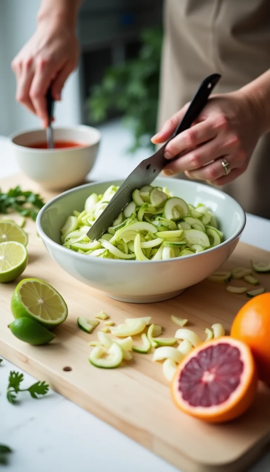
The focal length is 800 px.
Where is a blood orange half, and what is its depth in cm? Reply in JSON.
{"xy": [215, 380], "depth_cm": 66.1}
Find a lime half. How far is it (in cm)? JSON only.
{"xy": [38, 302], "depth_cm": 78.2}
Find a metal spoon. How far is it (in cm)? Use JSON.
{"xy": [50, 116], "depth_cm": 108.6}
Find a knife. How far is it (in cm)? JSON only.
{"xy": [150, 163], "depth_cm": 86.3}
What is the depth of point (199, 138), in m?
0.86
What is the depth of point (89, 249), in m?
0.82
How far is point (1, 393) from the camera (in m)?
0.72
